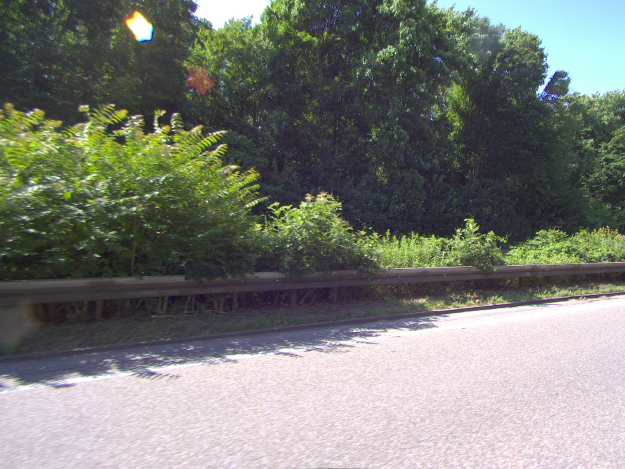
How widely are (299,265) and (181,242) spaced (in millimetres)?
1965

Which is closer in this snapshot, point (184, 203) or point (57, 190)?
point (57, 190)

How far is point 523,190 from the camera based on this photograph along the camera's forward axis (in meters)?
38.5

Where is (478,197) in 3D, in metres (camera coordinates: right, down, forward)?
(14.25, -3.06, 32.16)

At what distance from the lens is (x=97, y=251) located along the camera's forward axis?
5519 millimetres

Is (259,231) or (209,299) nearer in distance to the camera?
(209,299)

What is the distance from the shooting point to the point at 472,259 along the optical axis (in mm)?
8995

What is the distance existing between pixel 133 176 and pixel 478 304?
7.17 meters

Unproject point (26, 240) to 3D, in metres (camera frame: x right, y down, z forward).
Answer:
(-3.73, 0.08, 5.30)

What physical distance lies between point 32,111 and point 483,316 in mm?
8225

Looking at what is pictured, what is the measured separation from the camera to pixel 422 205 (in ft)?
100

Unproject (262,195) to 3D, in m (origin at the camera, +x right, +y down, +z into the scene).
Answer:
(-0.84, -0.63, 6.58)

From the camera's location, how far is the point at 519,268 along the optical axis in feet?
32.5

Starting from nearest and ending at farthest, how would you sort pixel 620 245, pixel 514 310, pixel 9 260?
pixel 9 260 < pixel 514 310 < pixel 620 245

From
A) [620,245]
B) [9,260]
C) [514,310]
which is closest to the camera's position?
[9,260]

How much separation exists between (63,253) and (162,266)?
125 cm

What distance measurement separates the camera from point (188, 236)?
6.02 meters

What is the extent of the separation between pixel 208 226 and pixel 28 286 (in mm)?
2400

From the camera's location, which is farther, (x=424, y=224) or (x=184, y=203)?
(x=424, y=224)

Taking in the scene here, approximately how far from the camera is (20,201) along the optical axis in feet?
17.9

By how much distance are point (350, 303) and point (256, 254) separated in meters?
2.17

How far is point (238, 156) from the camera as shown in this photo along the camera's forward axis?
75.3 ft

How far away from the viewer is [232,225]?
22.4 ft
